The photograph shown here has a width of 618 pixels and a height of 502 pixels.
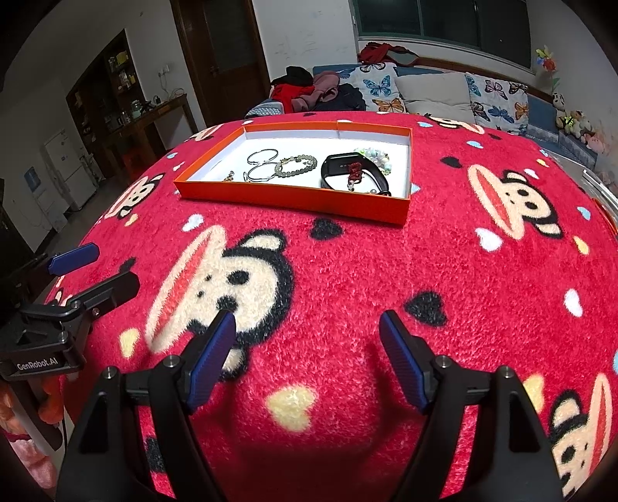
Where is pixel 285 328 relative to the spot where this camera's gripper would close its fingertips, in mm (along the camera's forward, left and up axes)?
(26, 18, -16)

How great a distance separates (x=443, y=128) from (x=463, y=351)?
16.74 inches

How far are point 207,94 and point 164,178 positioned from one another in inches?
90.69

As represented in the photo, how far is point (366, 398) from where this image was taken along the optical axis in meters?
0.12

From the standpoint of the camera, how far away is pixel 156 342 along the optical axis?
0.515ft

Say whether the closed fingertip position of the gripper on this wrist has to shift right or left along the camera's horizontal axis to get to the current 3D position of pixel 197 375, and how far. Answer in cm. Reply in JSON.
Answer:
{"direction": "left", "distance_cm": 4.0}

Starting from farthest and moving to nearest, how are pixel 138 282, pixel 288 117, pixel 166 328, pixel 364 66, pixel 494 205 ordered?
pixel 364 66 → pixel 288 117 → pixel 494 205 → pixel 166 328 → pixel 138 282

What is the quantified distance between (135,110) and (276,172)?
283.7 centimetres

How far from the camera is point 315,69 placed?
58.41 inches

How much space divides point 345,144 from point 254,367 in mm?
320

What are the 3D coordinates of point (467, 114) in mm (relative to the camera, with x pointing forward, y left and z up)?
(1209, -1138, 986)

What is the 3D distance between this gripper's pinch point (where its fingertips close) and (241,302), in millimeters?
71

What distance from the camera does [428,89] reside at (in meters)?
1.24

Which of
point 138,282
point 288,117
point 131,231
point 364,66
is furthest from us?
point 364,66

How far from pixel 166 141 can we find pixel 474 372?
3383 millimetres

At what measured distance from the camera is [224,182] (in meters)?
0.25

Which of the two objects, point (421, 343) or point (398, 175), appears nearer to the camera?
point (421, 343)

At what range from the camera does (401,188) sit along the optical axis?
243 mm

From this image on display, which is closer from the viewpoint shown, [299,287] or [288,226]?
[299,287]

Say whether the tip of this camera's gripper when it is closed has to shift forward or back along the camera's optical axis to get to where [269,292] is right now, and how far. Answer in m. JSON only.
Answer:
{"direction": "forward", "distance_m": 0.048}

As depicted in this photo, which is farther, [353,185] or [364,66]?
[364,66]

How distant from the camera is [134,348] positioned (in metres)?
0.15

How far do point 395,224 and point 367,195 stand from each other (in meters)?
0.04

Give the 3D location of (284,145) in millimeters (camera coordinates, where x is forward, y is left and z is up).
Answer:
(358, 42, 173)

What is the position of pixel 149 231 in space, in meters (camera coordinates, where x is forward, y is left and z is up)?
(0.265, 0.216, 0.027)

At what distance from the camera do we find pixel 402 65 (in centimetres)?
130.5

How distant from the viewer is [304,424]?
11.0 cm
